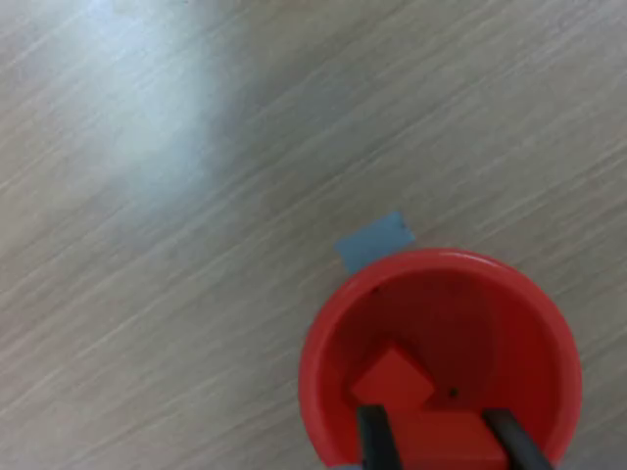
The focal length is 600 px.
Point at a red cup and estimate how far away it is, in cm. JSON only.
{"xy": [491, 340], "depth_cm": 26.9}
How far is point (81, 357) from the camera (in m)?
0.28
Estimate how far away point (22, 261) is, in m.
0.28
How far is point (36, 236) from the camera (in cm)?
28.1
